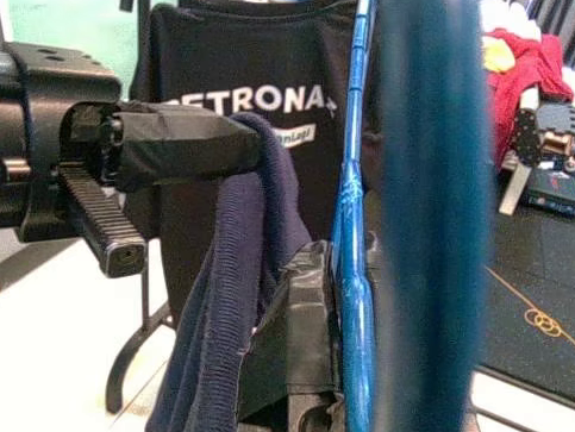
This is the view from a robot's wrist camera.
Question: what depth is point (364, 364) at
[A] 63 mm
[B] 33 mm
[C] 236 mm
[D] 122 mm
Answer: [A]

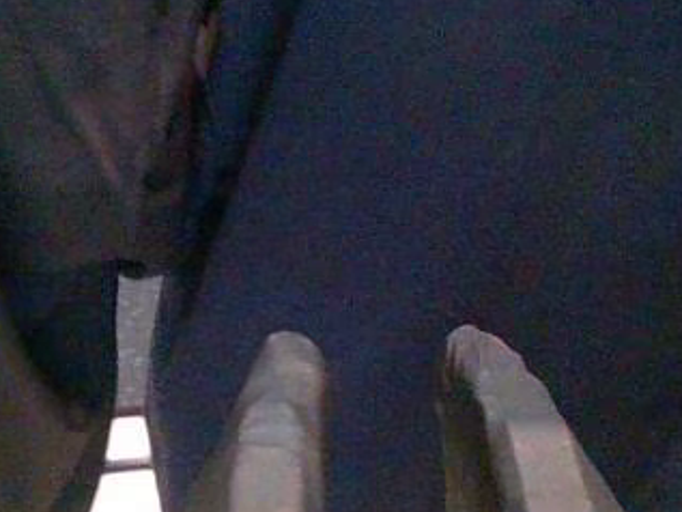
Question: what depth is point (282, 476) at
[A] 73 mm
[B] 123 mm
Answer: [A]

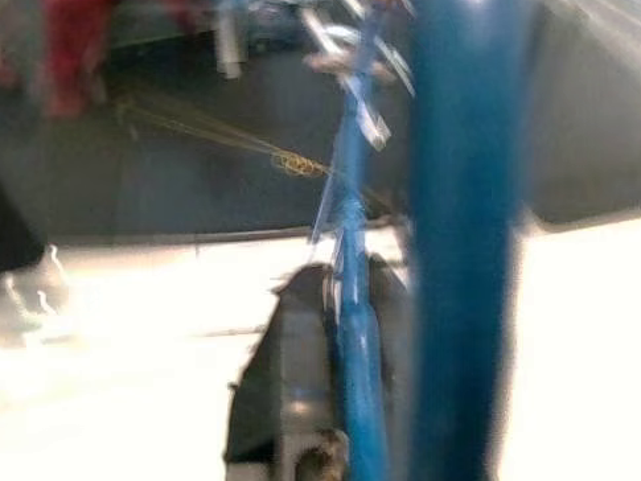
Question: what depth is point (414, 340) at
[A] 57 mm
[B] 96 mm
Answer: [A]

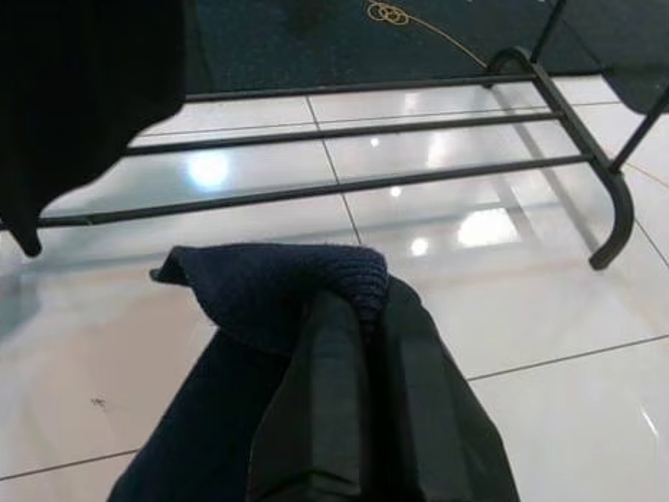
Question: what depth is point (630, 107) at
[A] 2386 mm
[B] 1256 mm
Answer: [B]

